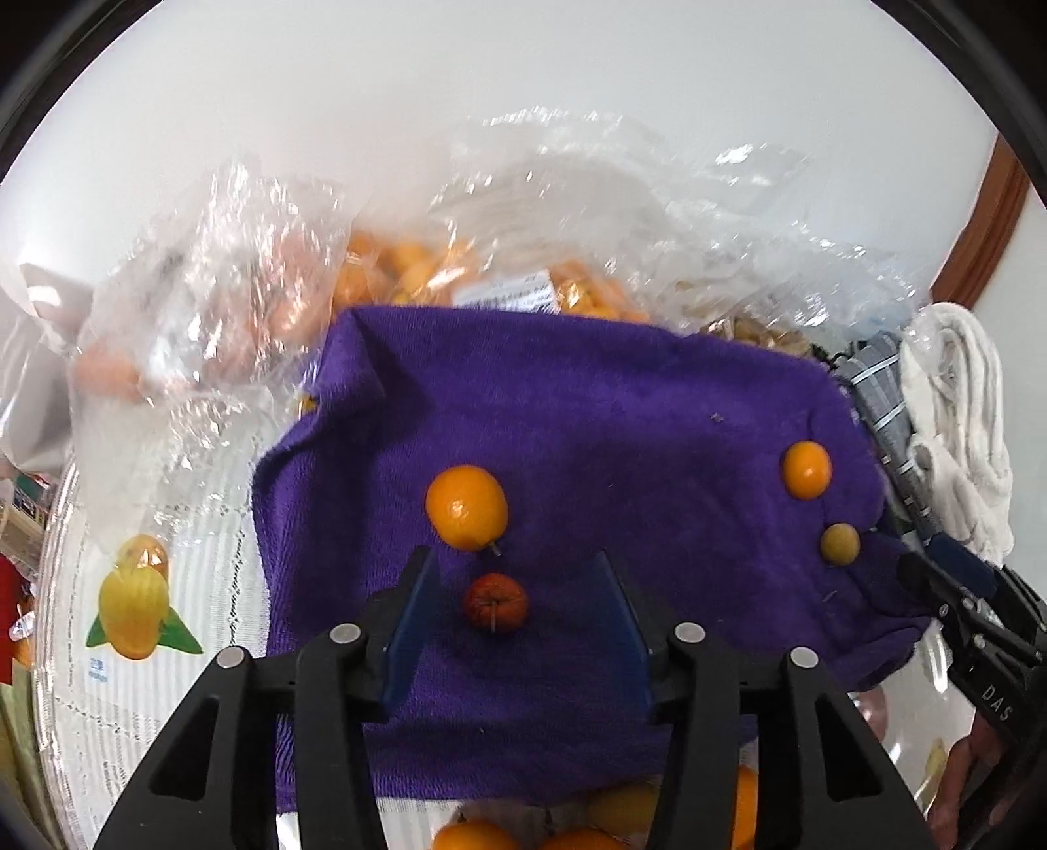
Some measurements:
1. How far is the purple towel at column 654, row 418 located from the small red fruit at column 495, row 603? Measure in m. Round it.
Approximately 0.14 m.
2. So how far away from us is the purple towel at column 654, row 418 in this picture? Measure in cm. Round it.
Approximately 22 cm.
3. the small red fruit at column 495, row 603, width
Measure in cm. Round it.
Approximately 2 cm.
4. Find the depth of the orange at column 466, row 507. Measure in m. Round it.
Approximately 0.14 m.
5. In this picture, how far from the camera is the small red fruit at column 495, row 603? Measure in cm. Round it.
Approximately 13 cm.
